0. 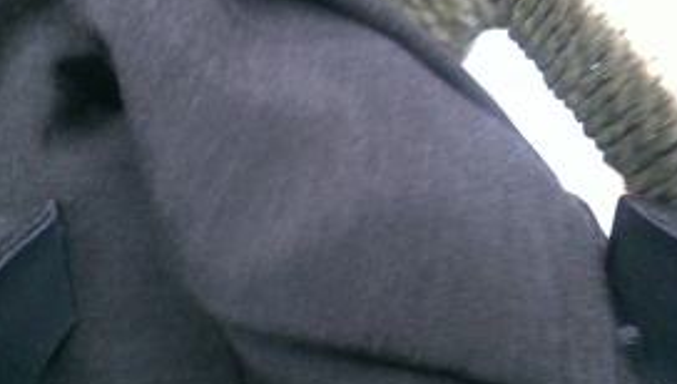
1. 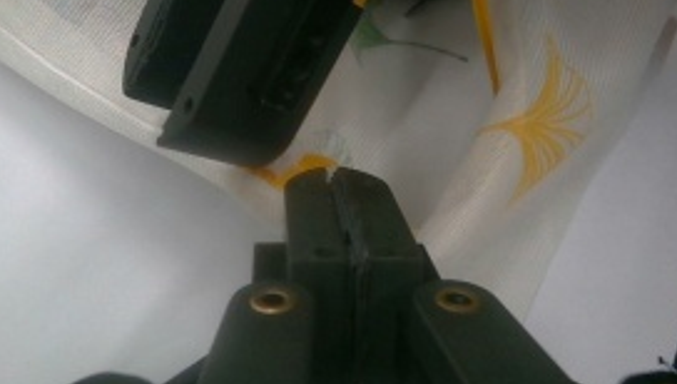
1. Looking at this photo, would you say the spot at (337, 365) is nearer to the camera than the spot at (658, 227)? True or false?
True
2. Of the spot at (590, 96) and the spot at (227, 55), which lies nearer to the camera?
spot at (227, 55)
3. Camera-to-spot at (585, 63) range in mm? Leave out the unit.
173
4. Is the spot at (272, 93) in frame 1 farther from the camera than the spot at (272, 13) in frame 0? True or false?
True
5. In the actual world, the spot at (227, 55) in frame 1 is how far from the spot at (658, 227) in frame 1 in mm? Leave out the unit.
133
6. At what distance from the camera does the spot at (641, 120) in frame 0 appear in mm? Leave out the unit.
87
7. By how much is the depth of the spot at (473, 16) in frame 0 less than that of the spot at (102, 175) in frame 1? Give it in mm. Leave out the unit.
62
